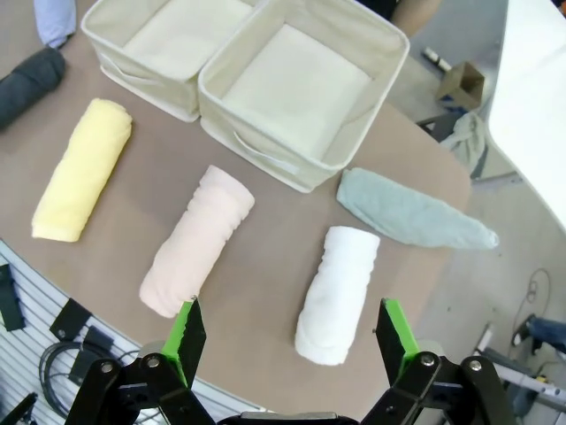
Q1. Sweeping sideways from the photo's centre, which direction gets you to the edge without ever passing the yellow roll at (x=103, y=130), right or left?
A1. Right.

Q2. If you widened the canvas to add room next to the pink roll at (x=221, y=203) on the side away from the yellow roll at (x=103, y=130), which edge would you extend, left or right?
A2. Right.

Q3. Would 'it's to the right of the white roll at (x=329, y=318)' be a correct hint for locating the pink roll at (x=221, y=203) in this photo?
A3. No.

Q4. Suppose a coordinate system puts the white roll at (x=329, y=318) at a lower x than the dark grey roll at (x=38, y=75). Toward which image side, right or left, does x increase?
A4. Left.

